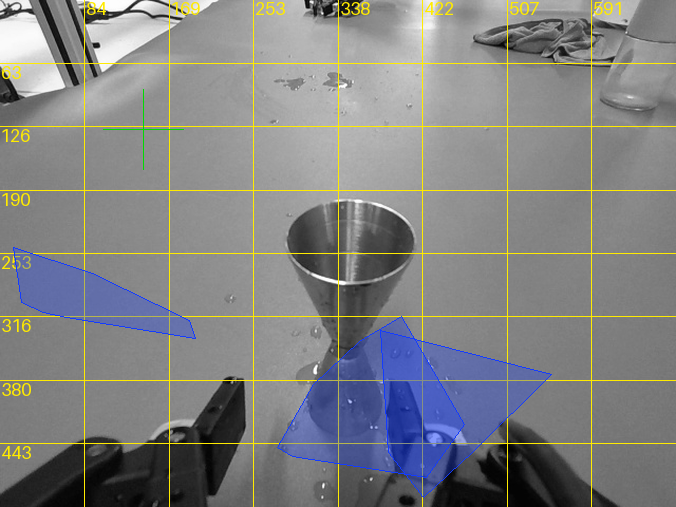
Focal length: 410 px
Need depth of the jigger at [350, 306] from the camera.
About 0.145 m

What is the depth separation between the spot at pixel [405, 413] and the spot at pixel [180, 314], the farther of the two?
About 0.141 m

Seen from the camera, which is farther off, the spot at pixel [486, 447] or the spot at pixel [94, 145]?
The spot at pixel [94, 145]

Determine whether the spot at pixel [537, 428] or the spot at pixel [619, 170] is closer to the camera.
The spot at pixel [537, 428]

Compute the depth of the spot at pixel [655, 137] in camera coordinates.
About 0.485 m

